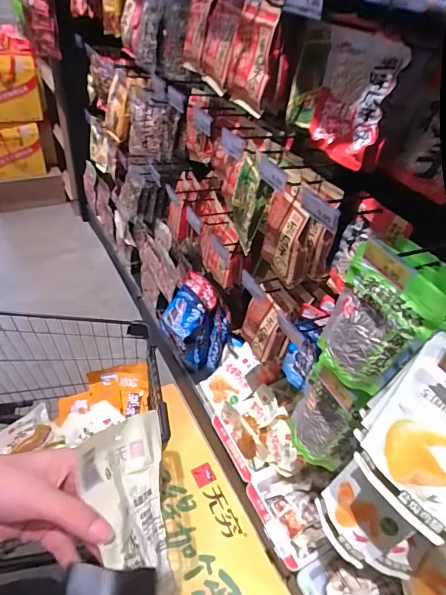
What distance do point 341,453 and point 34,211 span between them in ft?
7.174

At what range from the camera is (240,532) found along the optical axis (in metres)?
1.233

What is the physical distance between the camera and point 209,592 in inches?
43.83

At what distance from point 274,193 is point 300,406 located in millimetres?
503

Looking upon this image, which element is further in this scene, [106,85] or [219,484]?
[106,85]

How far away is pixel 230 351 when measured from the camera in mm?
1457

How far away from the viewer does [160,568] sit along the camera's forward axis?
0.376 meters

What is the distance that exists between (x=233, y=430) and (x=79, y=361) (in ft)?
1.841

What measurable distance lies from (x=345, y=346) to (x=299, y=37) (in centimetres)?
69.7

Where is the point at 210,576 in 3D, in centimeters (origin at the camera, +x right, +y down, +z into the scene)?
(-3.6, 79.8, 114.3)

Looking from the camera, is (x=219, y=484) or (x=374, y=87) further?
(x=219, y=484)

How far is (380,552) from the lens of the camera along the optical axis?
31.24 inches

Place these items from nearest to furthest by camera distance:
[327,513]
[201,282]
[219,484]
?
1. [327,513]
2. [219,484]
3. [201,282]

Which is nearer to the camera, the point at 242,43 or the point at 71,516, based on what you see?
the point at 71,516

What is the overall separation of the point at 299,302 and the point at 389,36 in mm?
576

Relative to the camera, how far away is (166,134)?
155.5 cm

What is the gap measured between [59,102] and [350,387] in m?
2.009

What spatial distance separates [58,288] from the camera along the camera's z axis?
207.3 centimetres

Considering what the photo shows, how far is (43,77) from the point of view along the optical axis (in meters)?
1.966

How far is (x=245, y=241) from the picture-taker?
1.045 metres

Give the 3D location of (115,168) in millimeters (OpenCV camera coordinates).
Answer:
(-524, -624, 1939)

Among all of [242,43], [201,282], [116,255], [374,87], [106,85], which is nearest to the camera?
[374,87]

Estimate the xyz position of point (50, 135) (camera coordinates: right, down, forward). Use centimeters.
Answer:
(-94.0, -88.5, 217.5)
